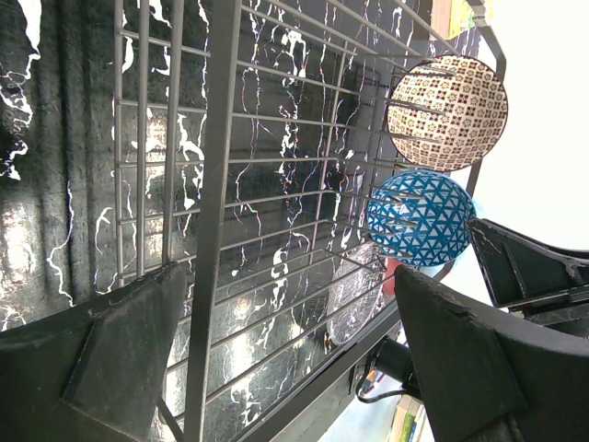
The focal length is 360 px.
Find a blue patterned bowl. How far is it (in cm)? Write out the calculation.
Position in the image: (430, 237)
Edge pixels: (368, 204), (465, 229)
Apparent size = √((465 - 368)² + (229 - 204)²) = 100 px
Real size ≈ 9.5 cm
Distance from the camera = focal length × real size / apparent size = 360 × 9.5 / 100 = 34.2 cm
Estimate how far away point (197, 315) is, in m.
0.124
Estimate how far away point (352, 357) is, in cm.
55.6
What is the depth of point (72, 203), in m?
0.185
